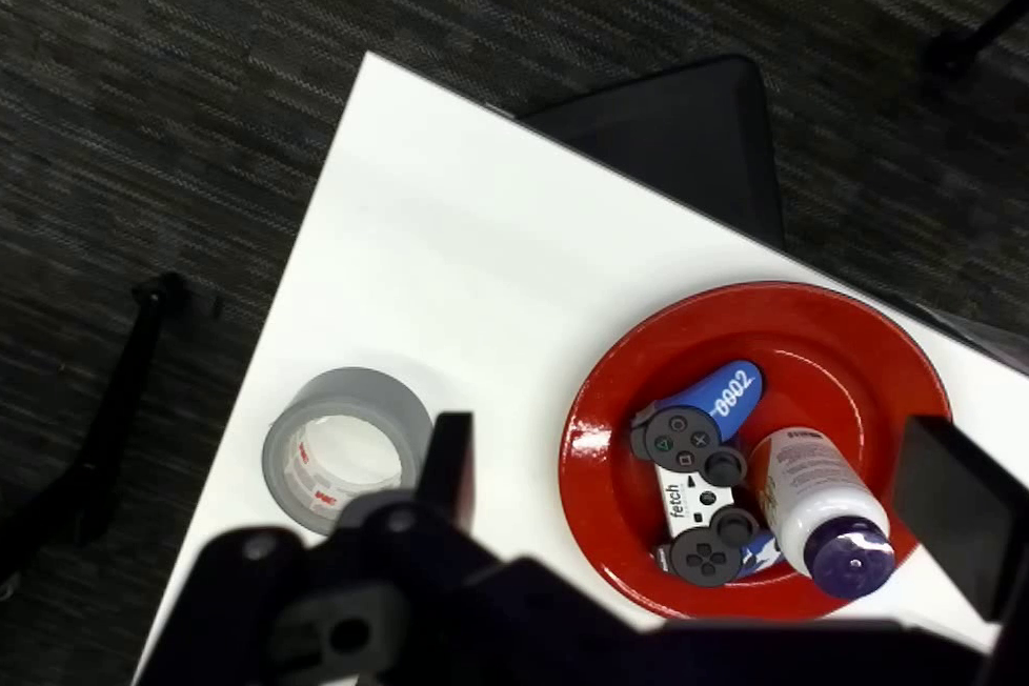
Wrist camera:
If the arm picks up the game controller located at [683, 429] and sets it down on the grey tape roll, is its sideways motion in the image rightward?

no

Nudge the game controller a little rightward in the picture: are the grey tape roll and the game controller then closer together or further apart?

further apart

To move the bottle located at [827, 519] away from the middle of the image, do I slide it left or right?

right

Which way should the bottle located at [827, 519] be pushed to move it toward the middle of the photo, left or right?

left

